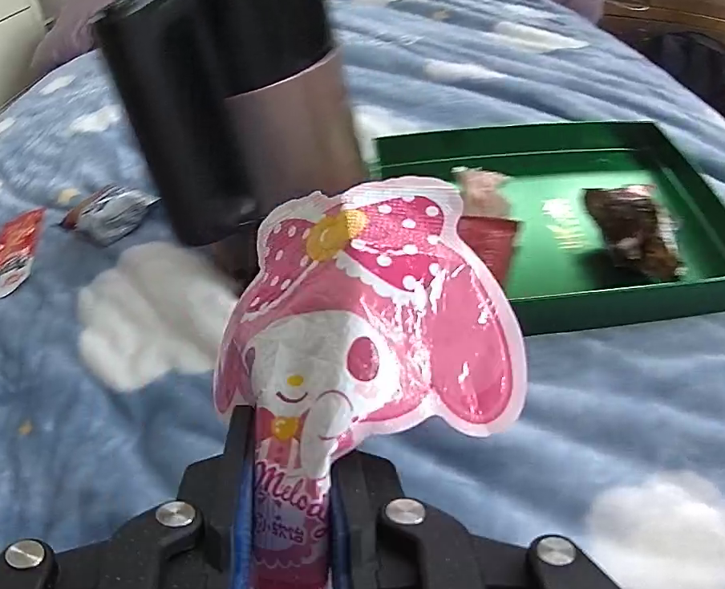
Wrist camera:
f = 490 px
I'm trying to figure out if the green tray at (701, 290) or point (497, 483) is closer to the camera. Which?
point (497, 483)

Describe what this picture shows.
A black gripper holds a pink character-shaped packet above a blue blanket with white cloud shapes, with a green box of small wrapped items and a large dark object behind it.

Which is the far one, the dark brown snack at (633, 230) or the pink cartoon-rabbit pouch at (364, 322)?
dark brown snack

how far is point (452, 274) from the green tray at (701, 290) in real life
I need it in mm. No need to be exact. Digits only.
269

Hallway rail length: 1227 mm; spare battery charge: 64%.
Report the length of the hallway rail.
The hallway rail is 1227 mm long.

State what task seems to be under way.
The gripper seems to be picking up small packets and sorting them into a green box.

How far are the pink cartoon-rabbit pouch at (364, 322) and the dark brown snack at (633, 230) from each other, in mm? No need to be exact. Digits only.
287

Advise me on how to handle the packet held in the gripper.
Grip it gently by its narrow lower end so the wrapper and its contents aren't crushed.

